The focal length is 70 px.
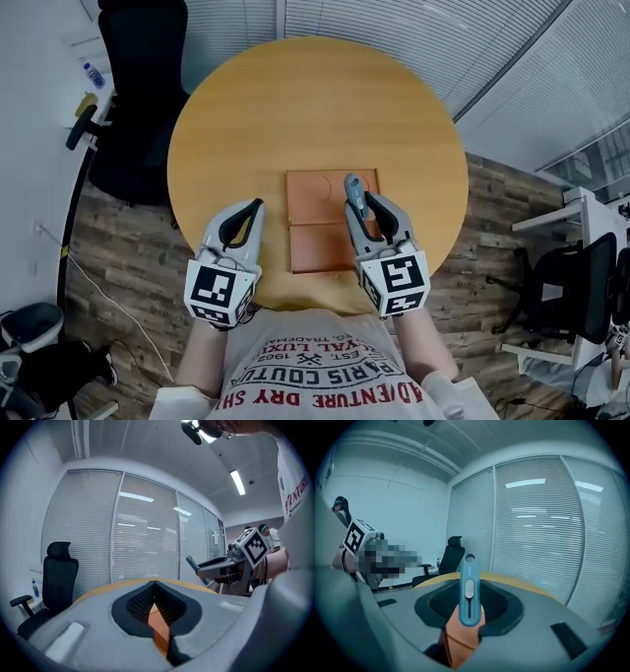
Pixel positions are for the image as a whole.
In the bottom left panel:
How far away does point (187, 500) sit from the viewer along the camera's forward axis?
5.153 ft

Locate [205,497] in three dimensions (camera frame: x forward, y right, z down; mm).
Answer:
(2085, 1678, -1660)

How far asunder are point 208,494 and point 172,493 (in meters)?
2.029

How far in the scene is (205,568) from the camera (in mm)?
165

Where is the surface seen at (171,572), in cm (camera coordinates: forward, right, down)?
(121.0, 24.5, 47.3)

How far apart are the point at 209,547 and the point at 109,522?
7.871 feet

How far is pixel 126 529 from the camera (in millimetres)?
920

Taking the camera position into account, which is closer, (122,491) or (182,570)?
(122,491)

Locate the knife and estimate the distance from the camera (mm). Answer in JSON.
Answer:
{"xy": [191, 563], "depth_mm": 203}

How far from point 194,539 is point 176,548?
0.553 meters

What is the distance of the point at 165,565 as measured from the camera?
1.158 meters

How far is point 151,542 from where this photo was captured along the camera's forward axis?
1075mm

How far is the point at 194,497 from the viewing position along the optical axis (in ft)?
5.713

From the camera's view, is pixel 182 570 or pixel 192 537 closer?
pixel 182 570

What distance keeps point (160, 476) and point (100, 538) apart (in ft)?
5.528

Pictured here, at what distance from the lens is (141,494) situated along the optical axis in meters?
1.041

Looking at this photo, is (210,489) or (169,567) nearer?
(169,567)

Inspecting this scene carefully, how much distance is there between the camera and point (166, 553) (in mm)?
1182
